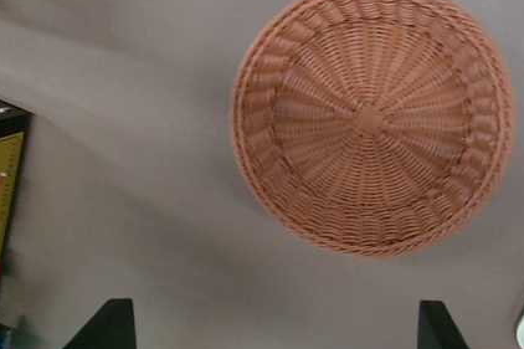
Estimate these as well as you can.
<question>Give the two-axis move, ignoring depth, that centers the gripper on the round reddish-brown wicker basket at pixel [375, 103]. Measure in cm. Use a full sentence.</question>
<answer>The sideways and vertical offset from the gripper's axis to the round reddish-brown wicker basket is 8.0 centimeters right and 4.5 centimeters up.</answer>
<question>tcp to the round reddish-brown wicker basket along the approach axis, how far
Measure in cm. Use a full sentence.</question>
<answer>The fingertips would draw even with the round reddish-brown wicker basket after a forward move of 38.0 centimeters.</answer>
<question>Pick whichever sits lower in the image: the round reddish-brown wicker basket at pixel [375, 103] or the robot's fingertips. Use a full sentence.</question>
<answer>In the image, the robot's fingertips appear lower than the round reddish-brown wicker basket at pixel [375, 103].</answer>
